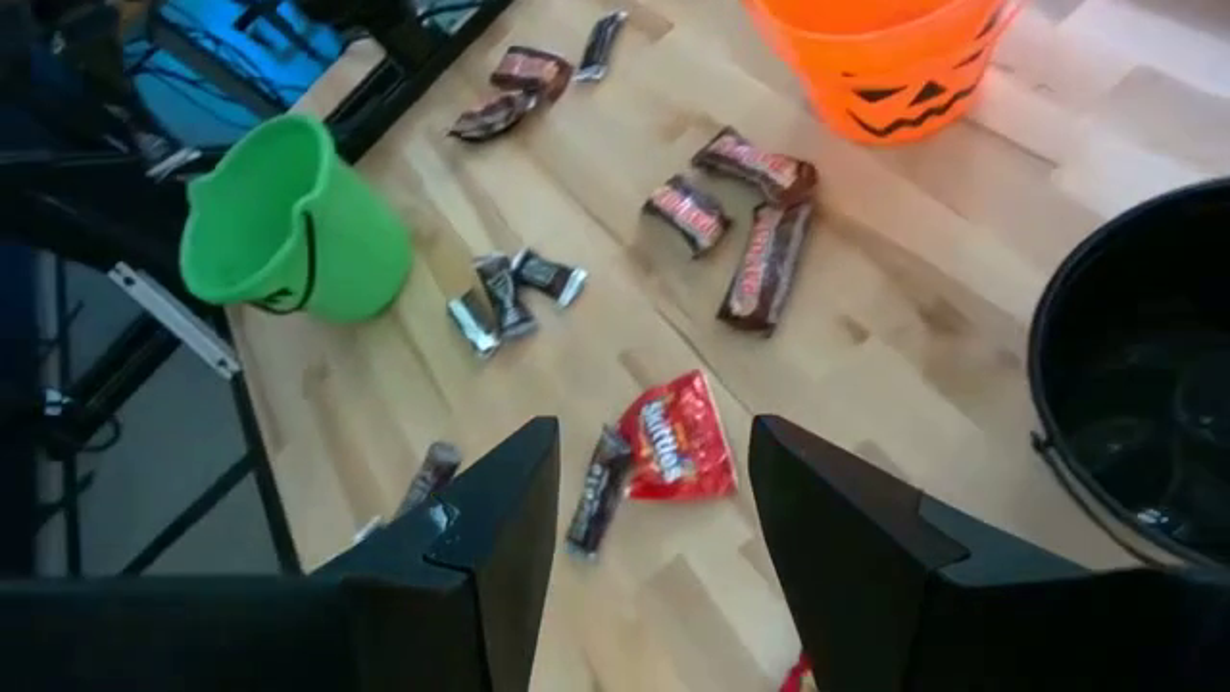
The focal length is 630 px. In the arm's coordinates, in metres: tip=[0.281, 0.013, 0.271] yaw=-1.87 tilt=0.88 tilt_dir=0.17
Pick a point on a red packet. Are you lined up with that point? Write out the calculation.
Red packet: pixel (667, 423)
Where the gripper would land if lowered vertically: (884, 557)
Error right in the image ≈ -0.115 m
Error up in the image ≈ 0.085 m
Image right, in the arm's axes = (cos(yaw), sin(yaw)) = (cos(-1.87), sin(-1.87)) = (-0.295, -0.956)
Image up, in the arm's axes = (-sin(yaw), cos(yaw)) = (0.956, -0.295)
Move = error right × image right + error up × image up = -0.115 × (-0.295, -0.956) + 0.085 × (0.956, -0.295) = (0.115, 0.085) m
Target = tip + move = (0.281, 0.013) + (0.115, 0.085) = (0.396, 0.098) m
Length of the move = √(0.115² + 0.085²) = 0.143 m
Lined up (within 0.02 m)? 0.143 ≥ 0.02, so no
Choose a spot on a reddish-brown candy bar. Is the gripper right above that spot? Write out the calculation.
Reddish-brown candy bar: pixel (758, 291)
Where the gripper would land if lowered vertically: (884, 557)
Error right in the image ≈ -0.048 m
Error up in the image ≈ 0.163 m
Image right, in the arm's axes = (cos(yaw), sin(yaw)) = (cos(-1.87), sin(-1.87)) = (-0.295, -0.956)
Image up, in the arm's axes = (-sin(yaw), cos(yaw)) = (0.956, -0.295)
Move = error right × image right + error up × image up = -0.048 × (-0.295, -0.956) + 0.163 × (0.956, -0.295) = (0.170, -0.002) m
Target = tip + move = (0.281, 0.013) + (0.170, -0.002) = (0.451, 0.011) m
Length of the move = √(0.170² + (-0.002)²) = 0.170 m
Lined up (within 0.02 m)? 0.170 ≥ 0.02, so no
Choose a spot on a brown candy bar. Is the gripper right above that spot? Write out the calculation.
Brown candy bar: pixel (788, 175)
Where the gripper would land if lowered vertically: (884, 557)
Error right in the image ≈ -0.018 m
Error up in the image ≈ 0.239 m
Image right, in the arm's axes = (cos(yaw), sin(yaw)) = (cos(-1.87), sin(-1.87)) = (-0.295, -0.956)
Image up, in the arm's axes = (-sin(yaw), cos(yaw)) = (0.956, -0.295)
Move = error right × image right + error up × image up = -0.018 × (-0.295, -0.956) + 0.239 × (0.956, -0.295) = (0.234, -0.053) m
Target = tip + move = (0.281, 0.013) + (0.234, -0.053) = (0.515, -0.040) m
Length of the move = √(0.234² + (-0.053)²) = 0.240 m
Lined up (within 0.02 m)? 0.240 ≥ 0.02, so no
